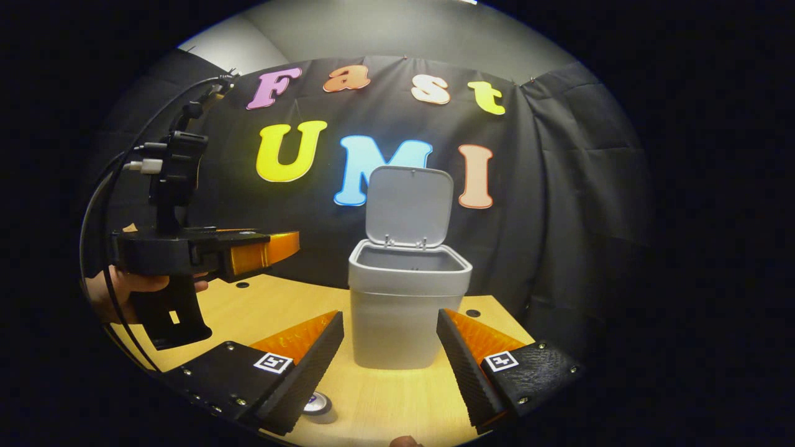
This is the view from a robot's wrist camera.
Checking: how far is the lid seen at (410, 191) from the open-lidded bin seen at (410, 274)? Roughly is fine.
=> 24cm.
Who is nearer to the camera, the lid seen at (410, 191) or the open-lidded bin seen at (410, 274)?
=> The open-lidded bin.
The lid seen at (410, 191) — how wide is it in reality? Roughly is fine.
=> 19cm.
